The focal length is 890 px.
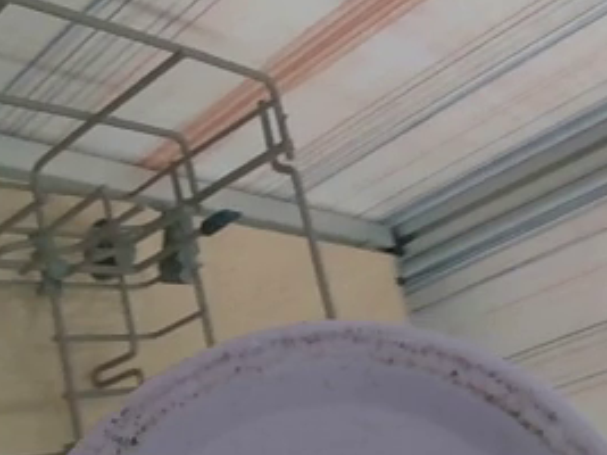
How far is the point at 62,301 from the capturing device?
19.79 inches

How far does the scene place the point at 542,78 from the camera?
0.639 m

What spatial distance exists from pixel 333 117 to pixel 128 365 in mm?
229

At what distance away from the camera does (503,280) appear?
0.785 meters

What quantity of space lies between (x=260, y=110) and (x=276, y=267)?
0.755 feet

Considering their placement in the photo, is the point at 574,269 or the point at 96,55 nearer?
the point at 96,55

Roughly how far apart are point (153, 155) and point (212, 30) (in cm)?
13.5

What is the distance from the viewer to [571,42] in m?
0.600

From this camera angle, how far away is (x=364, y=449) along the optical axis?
8.3 centimetres

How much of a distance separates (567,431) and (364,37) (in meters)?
0.486

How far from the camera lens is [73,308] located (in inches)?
19.98

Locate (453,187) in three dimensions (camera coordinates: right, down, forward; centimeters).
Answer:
(13.3, -3.5, 78.4)

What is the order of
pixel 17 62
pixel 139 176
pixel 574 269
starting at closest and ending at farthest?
pixel 17 62
pixel 139 176
pixel 574 269

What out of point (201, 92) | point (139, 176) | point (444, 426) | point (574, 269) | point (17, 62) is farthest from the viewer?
point (574, 269)

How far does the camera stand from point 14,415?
45.5cm

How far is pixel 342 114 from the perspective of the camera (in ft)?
2.063

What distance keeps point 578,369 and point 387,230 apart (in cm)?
21.3

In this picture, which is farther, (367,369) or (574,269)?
(574,269)

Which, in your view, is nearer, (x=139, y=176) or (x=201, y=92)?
(x=201, y=92)

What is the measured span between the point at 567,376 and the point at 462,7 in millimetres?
347

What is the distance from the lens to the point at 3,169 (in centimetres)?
52.1

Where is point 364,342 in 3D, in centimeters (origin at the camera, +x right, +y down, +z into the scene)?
(0.6, 1.1, 8.7)

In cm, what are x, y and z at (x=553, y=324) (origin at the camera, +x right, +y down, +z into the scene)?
(21.4, 8.3, 74.8)
